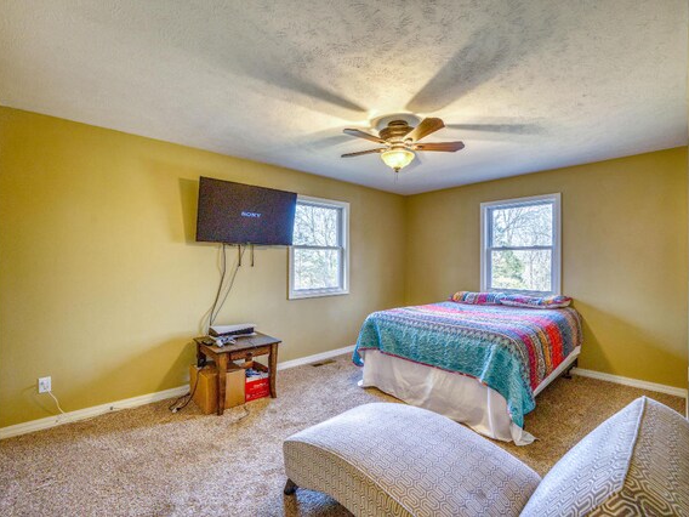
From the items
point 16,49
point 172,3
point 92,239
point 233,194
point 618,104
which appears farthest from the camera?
point 233,194

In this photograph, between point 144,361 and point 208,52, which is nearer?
point 208,52

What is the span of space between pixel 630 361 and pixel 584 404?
991 mm

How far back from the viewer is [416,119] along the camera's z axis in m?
2.60

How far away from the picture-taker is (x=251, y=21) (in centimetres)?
162

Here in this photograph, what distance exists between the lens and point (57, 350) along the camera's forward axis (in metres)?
2.69

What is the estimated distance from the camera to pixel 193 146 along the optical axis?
3.33 m

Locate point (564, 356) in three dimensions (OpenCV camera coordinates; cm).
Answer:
(209, 93, 326)

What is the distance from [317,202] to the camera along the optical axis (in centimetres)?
437

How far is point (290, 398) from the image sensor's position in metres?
3.19

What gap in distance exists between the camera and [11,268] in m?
2.50

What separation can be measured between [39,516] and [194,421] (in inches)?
41.6

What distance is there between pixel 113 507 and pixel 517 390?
2.51 metres

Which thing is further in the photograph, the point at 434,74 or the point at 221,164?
the point at 221,164

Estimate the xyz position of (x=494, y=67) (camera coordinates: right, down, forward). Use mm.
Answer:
(850, -1084, 1954)

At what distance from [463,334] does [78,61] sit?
311 cm

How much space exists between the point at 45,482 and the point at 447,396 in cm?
270

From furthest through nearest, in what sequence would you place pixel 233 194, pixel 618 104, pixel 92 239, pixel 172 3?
pixel 233 194
pixel 92 239
pixel 618 104
pixel 172 3

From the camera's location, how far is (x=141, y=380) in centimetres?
307

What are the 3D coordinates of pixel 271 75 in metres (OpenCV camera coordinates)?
(-0.44, -1.10, 2.08)

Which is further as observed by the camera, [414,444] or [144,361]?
[144,361]

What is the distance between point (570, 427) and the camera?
262 centimetres

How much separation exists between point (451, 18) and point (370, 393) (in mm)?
2954
